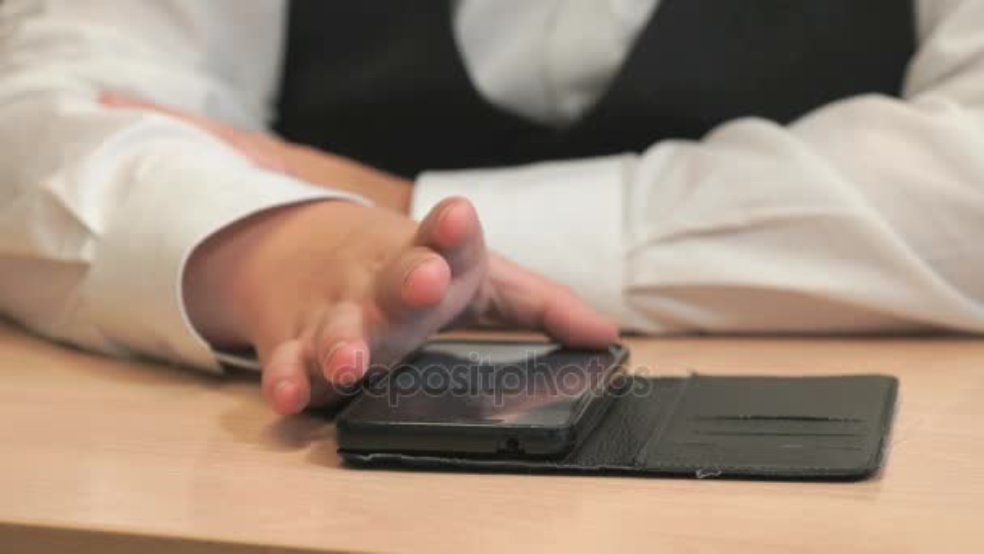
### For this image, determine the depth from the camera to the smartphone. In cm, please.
51.2

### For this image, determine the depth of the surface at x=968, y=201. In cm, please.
60.9

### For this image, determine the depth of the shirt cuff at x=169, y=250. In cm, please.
59.7

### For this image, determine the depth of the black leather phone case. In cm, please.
49.6

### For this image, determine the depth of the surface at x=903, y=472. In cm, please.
46.6

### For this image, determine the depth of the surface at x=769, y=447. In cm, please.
48.1

